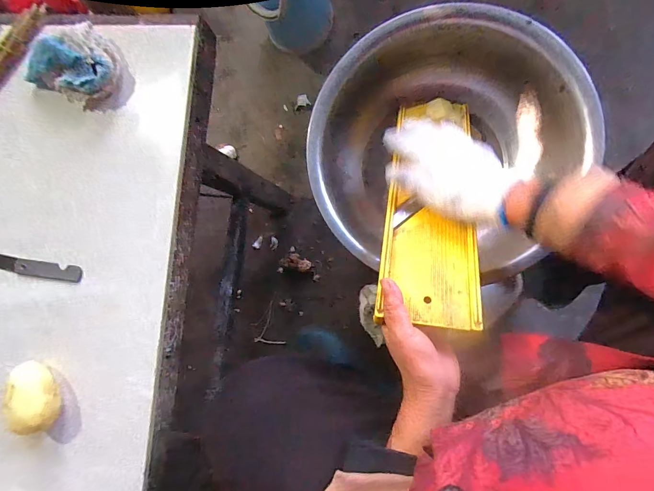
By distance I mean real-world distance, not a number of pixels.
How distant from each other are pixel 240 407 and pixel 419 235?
0.49m

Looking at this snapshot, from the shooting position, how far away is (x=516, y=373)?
1.114 feet

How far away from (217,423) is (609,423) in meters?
0.57

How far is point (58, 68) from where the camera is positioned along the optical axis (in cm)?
37.9

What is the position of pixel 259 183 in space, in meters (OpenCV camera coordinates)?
(-0.125, -0.115, 0.627)

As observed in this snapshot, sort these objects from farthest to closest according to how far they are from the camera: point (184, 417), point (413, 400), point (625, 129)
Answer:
point (625, 129)
point (184, 417)
point (413, 400)

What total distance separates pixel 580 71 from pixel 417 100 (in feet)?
0.65

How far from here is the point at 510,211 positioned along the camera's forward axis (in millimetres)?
327

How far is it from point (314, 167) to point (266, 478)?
1.978 feet

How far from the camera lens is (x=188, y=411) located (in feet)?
1.71

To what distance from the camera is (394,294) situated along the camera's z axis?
323 mm

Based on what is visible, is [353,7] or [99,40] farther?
[353,7]

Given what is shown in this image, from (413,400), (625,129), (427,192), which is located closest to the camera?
(413,400)

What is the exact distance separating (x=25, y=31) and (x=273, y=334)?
645 mm

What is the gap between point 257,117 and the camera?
0.82 m

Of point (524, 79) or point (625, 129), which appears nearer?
point (524, 79)

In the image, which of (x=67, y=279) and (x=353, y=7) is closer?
(x=67, y=279)

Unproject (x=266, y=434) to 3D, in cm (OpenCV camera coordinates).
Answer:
(-12.1, 37.9, 68.0)

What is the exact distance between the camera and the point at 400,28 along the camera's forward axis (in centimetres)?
41.9

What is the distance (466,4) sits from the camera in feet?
1.33

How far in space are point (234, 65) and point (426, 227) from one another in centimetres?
67.2

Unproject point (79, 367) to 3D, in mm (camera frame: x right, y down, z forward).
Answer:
(-292, 143, 400)

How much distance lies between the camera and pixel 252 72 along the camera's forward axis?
0.81 metres
